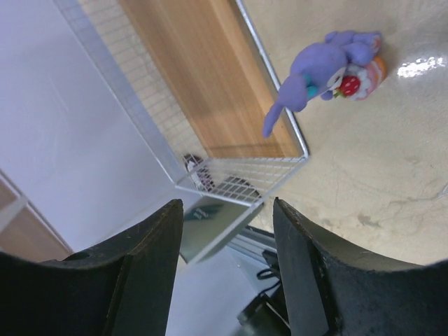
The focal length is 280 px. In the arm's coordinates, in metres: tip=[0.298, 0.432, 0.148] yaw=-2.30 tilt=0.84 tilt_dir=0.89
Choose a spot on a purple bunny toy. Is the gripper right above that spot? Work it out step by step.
Purple bunny toy: at (318, 68)
Spot straight below the gripper: (360, 101)
Error right in the image ≈ -0.013 m
Error up in the image ≈ 0.043 m
Image right, in the arm's axes = (cos(yaw), sin(yaw)) = (cos(-2.30), sin(-2.30)) = (-0.666, -0.746)
Image up, in the arm's axes = (-sin(yaw), cos(yaw)) = (0.746, -0.666)
Move = error right × image right + error up × image up = -0.013 × (-0.666, -0.746) + 0.043 × (0.746, -0.666) = (0.041, -0.019) m
Target = tip + move = (0.298, 0.432) + (0.041, -0.019) = (0.339, 0.413) m
Length of the move = √(0.041² + (-0.019)²) = 0.045 m
Lined up (within 0.02 m)? 0.045 ≥ 0.02, so no
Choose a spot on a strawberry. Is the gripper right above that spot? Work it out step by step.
Strawberry: at (351, 84)
Spot straight below the gripper: (360, 101)
Error right in the image ≈ 0.000 m
Error up in the image ≈ 0.029 m
Image right, in the arm's axes = (cos(yaw), sin(yaw)) = (cos(-2.30), sin(-2.30)) = (-0.666, -0.746)
Image up, in the arm's axes = (-sin(yaw), cos(yaw)) = (0.746, -0.666)
Move = error right × image right + error up × image up = 0.000 × (-0.666, -0.746) + 0.029 × (0.746, -0.666) = (0.022, -0.019) m
Target = tip + move = (0.298, 0.432) + (0.022, -0.019) = (0.320, 0.413) m
Length of the move = √(0.022² + (-0.019)²) = 0.029 m
Lined up (within 0.02 m)? 0.029 ≥ 0.02, so no
